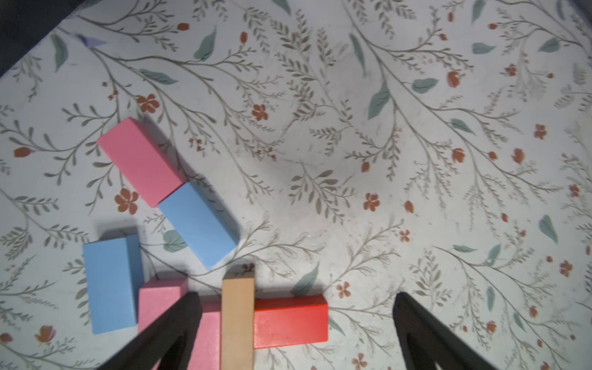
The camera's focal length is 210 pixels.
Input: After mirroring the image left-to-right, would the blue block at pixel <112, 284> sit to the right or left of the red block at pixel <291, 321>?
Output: right
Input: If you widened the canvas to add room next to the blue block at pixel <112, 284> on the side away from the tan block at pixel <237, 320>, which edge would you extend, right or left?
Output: left
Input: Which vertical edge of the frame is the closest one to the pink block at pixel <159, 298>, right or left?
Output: left
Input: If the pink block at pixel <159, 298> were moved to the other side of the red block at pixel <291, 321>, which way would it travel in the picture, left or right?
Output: right
